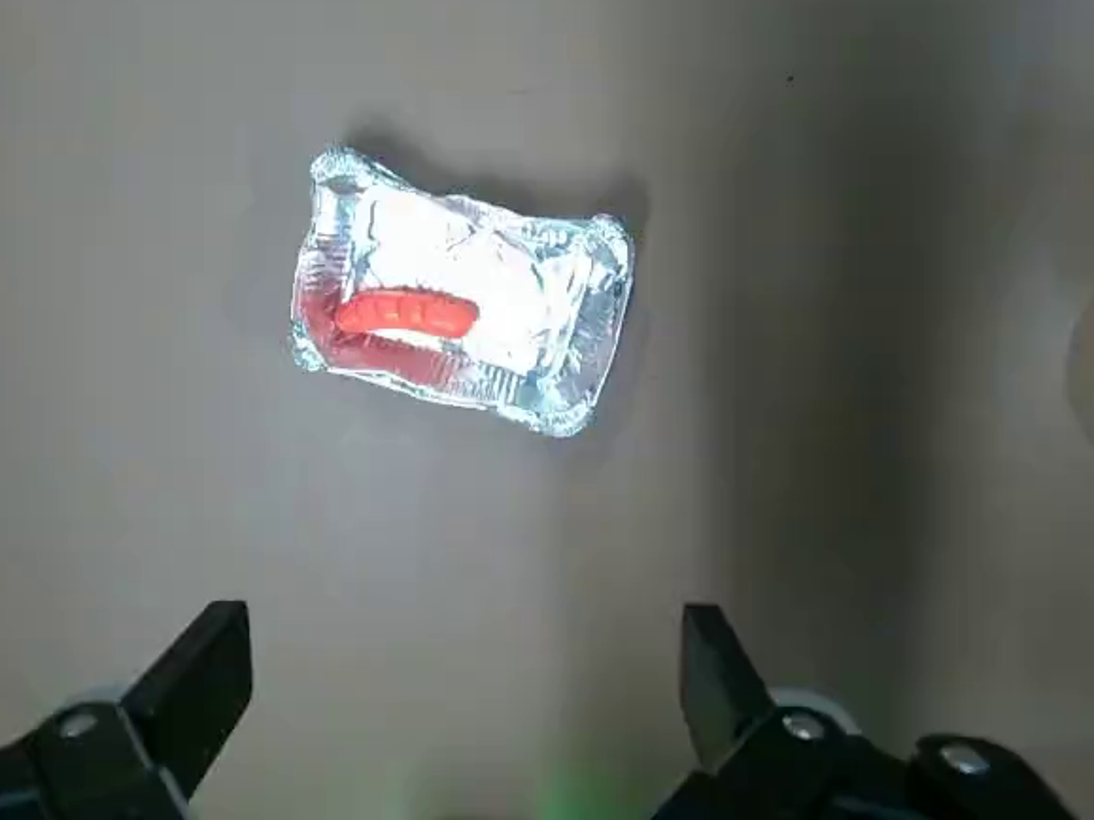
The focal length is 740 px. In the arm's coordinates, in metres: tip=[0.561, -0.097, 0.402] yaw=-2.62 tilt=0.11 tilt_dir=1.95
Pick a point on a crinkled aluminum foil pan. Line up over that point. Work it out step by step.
Crinkled aluminum foil pan: at (526, 358)
Spot straight below the gripper: (515, 319)
Offset right in the picture ≈ 0.007 m
Offset up in the picture ≈ -0.027 m
Picture right, in the arm's axes = (cos(yaw), sin(yaw)) = (cos(-2.62), sin(-2.62)) = (-0.867, -0.498)
Picture up, in the arm's axes = (-sin(yaw), cos(yaw)) = (0.498, -0.867)
Move = offset right * picture right + offset up * picture up = 0.007 * (-0.867, -0.498) + (-0.027) * (0.498, -0.867) = (-0.020, 0.020) m
Target = tip + move = (0.561, -0.097) + (-0.020, 0.020) = (0.541, -0.077) m
Distance to move = sqrt((-0.020)^2 + 0.020^2) = 0.028 m
Already lined up (within 0.02 m)? 0.028 >= 0.02, so no
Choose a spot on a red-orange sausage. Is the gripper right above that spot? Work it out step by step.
Red-orange sausage: at (403, 312)
Spot straight below the gripper: (515, 319)
Offset right in the picture ≈ -0.081 m
Offset up in the picture ≈ 0.006 m
Picture right, in the arm's axes = (cos(yaw), sin(yaw)) = (cos(-2.62), sin(-2.62)) = (-0.867, -0.498)
Picture up, in the arm's axes = (-sin(yaw), cos(yaw)) = (0.498, -0.867)
Move = offset right * picture right + offset up * picture up = -0.081 * (-0.867, -0.498) + 0.006 * (0.498, -0.867) = (0.073, 0.035) m
Target = tip + move = (0.561, -0.097) + (0.073, 0.035) = (0.634, -0.062) m
Distance to move = sqrt(0.073^2 + 0.035^2) = 0.081 m
Lined up (within 0.02 m)? 0.081 >= 0.02, so no
